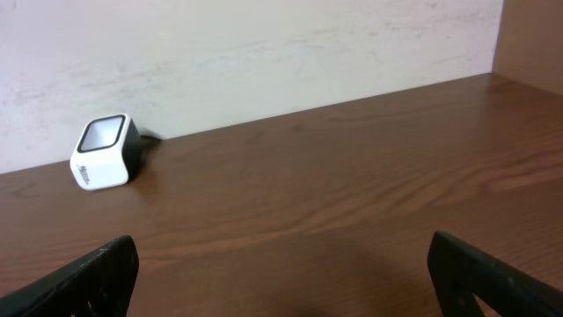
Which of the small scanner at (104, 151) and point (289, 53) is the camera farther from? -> Point (289, 53)
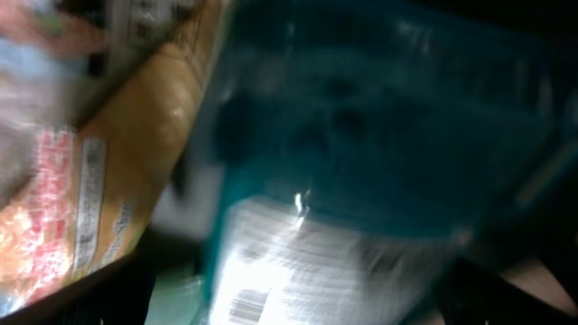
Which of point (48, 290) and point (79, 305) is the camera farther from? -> Point (48, 290)
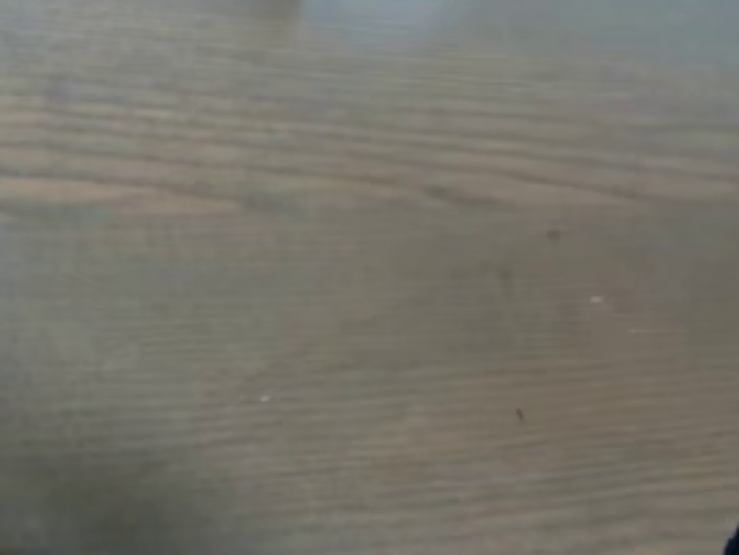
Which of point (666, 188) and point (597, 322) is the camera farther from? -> Point (666, 188)
